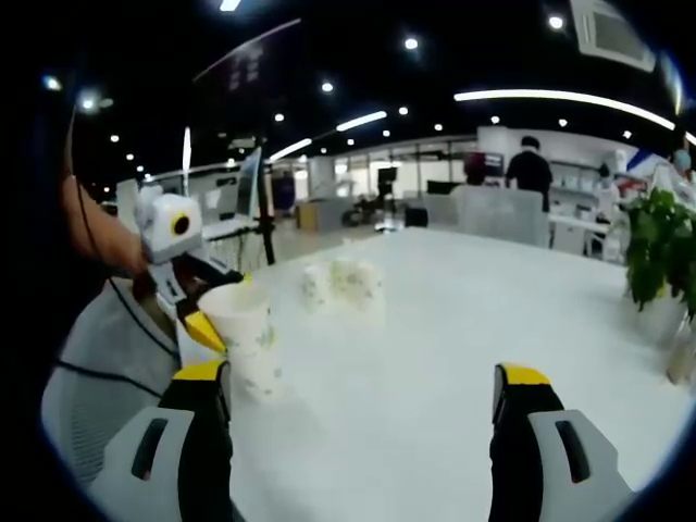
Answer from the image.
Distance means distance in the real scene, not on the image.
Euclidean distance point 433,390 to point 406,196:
220.9 inches.
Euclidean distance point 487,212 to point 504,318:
32.6 inches.
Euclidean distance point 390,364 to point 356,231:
196.2 inches.
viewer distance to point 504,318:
14.3 inches.
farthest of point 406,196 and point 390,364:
Point 406,196.
